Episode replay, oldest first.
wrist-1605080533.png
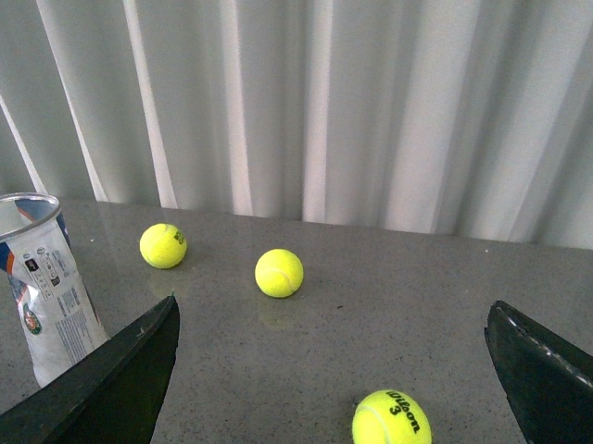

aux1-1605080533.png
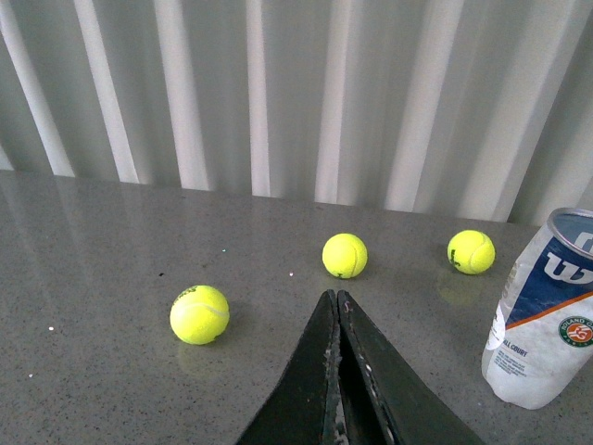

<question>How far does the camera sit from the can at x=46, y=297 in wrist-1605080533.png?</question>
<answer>12.1 inches</answer>
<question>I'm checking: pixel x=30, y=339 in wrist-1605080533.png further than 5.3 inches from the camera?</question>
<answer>yes</answer>
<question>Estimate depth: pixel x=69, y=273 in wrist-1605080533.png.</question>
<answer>12.5 inches</answer>
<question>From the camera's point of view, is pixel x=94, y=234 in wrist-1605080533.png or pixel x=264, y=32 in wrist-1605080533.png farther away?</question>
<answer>pixel x=94, y=234 in wrist-1605080533.png</answer>
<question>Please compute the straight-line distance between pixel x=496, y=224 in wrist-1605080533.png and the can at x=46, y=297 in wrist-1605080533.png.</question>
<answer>27.2 inches</answer>
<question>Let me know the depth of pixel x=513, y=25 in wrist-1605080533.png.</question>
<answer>20.8 inches</answer>
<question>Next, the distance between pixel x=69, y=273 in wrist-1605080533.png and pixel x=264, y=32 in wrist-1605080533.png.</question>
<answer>17.4 inches</answer>
